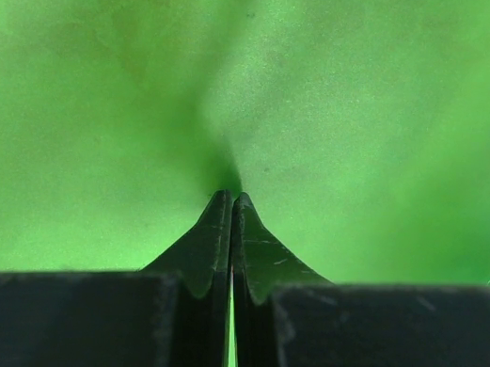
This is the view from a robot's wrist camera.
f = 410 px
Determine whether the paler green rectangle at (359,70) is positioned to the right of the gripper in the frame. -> Yep
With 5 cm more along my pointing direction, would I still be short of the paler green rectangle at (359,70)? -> Nope
